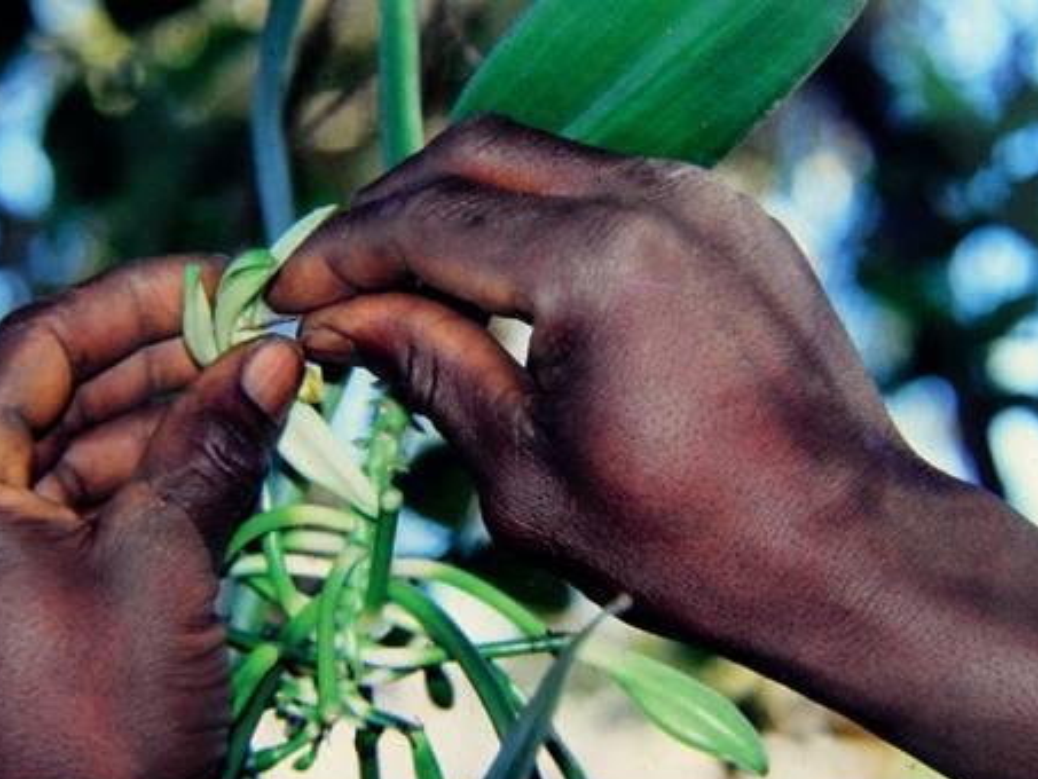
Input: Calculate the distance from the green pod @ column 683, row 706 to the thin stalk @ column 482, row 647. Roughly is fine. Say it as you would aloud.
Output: Seven centimetres
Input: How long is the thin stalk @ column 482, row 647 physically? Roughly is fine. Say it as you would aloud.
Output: Five centimetres
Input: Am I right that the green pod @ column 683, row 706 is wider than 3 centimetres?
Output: Nope
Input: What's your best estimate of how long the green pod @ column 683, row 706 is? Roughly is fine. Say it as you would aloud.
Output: Five centimetres
